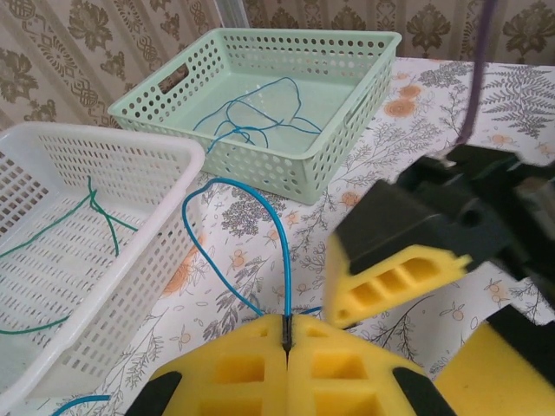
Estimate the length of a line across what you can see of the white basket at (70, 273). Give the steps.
Physical span ≈ 26.5 cm
Edges: (101, 127), (101, 380)
Span in pixels = 380 - 127 = 253 px
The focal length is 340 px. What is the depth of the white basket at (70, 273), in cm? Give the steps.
Distance = focal length × physical span / span in pixels = 340 × 26.5 / 253 = 35.6 cm
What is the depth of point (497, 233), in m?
0.10
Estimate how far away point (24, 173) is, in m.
0.47
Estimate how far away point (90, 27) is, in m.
0.51
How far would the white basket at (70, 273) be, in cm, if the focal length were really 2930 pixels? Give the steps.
Distance = focal length × physical span / span in pixels = 2930 × 26.5 / 253 = 306.9 cm
